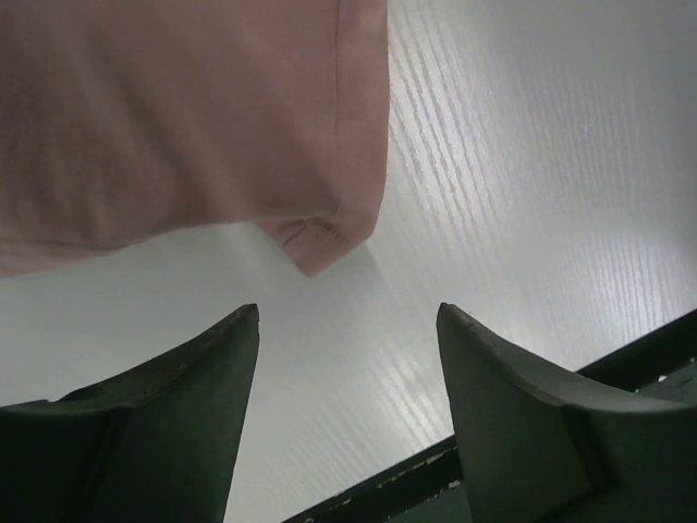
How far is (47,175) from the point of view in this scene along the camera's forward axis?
136 millimetres

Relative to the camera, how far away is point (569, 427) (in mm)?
61

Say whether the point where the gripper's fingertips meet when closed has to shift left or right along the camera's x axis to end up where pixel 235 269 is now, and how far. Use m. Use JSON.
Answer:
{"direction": "left", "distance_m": 0.044}

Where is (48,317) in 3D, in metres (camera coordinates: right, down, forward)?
(-0.118, 0.022, 0.164)

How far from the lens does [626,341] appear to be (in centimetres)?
22.6

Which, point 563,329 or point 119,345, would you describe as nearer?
point 119,345

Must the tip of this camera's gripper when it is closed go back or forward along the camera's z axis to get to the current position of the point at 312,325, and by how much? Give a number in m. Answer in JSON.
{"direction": "forward", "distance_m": 0.036}

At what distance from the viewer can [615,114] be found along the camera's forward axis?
0.17m

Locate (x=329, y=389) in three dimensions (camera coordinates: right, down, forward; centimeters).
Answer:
(-0.9, 6.1, 20.1)

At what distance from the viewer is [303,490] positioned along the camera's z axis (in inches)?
8.77

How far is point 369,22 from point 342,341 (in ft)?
0.42

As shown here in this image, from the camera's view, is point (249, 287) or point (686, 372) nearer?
point (249, 287)

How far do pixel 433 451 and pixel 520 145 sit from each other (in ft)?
0.55

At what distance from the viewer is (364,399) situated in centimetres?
20.7

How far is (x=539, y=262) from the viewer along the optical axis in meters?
0.20

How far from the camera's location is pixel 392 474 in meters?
0.23

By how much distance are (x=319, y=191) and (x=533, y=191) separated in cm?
9.5

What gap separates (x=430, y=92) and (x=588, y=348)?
0.16 meters

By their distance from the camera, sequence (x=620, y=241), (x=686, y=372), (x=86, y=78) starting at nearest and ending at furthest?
1. (x=86, y=78)
2. (x=620, y=241)
3. (x=686, y=372)

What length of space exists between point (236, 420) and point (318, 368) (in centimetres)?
7.5

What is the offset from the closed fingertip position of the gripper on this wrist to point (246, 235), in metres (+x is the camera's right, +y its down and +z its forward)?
(-0.038, -0.028, 0.016)

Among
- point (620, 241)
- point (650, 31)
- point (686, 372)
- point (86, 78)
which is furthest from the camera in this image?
point (686, 372)

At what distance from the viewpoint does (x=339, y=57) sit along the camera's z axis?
140 mm

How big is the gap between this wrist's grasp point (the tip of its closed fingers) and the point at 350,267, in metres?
0.03

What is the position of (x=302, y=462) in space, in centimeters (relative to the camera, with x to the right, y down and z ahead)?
(-2.4, 10.4, 21.5)

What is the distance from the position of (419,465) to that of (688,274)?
177mm

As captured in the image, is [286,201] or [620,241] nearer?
[286,201]
